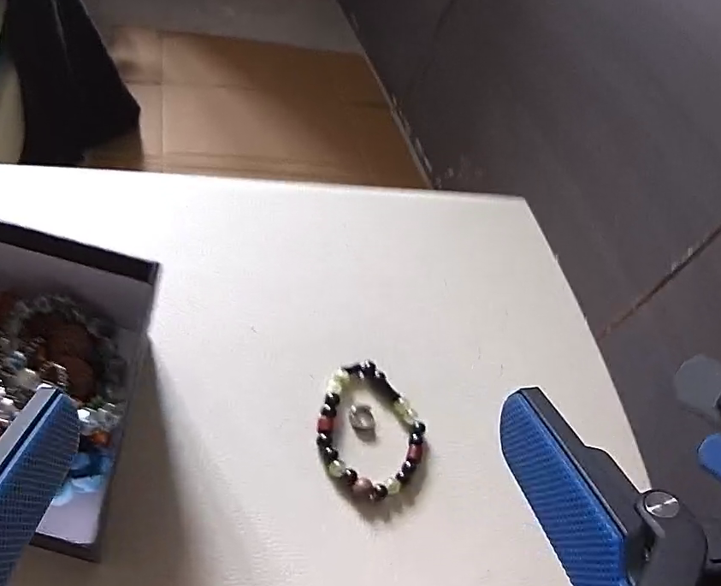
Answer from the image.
closest to lens, the box at <9, 374> or the point at <478, 198>	the box at <9, 374>
distance the point at <62, 287> to the box at <9, 374>	4.7 centimetres
real distance the point at <410, 129> to the point at <83, 251>	106.4 centimetres
